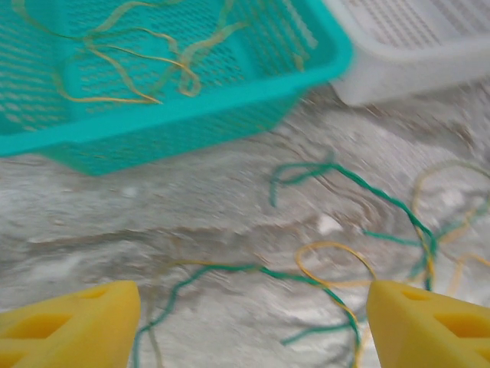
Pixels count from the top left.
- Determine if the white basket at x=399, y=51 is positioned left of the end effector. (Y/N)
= N.
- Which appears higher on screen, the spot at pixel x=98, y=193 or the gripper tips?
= The spot at pixel x=98, y=193.
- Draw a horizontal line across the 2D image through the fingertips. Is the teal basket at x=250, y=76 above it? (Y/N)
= Y.
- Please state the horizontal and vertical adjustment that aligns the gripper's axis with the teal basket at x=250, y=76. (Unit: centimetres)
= 0 to the left, then 4 up
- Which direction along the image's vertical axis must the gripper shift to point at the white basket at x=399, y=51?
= up
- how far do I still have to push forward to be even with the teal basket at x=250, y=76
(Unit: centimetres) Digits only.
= 28
